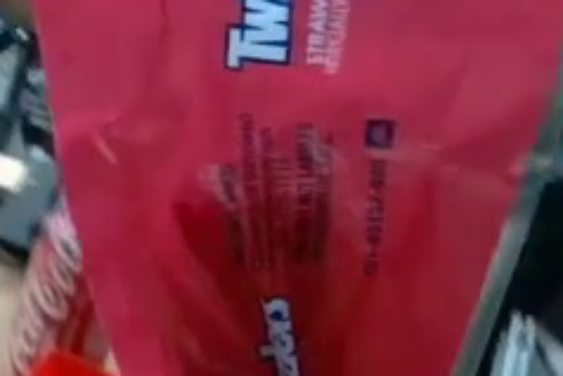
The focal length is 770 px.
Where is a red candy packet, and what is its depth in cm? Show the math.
Pixel: (306, 53)
Opposite edges: (79, 222), (529, 148)
Size in the image = √((529 - 79)² + (222 - 148)²) = 456 px
Real size ≈ 6.0 cm
Distance = focal length · real size / size in the image = 770 · 6.0 / 456 = 10.1 cm
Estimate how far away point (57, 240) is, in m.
0.441
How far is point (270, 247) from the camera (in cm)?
10.3
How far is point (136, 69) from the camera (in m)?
0.095
